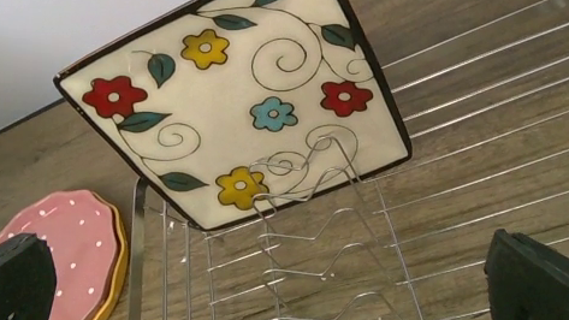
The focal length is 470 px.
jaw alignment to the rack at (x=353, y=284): 3 inches right / 9 inches down
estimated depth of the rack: 15 inches
